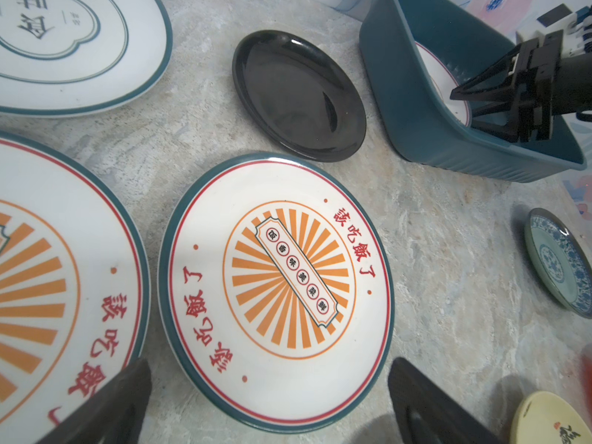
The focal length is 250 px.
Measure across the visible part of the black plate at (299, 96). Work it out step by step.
True span ≈ 14.6 cm
Edge pixels: (240, 42), (357, 149)
Span in the image = sqrt((357 - 240)^2 + (149 - 42)^2) = 159 px
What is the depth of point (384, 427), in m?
0.184
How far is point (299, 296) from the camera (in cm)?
18.7
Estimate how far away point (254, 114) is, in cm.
21.2
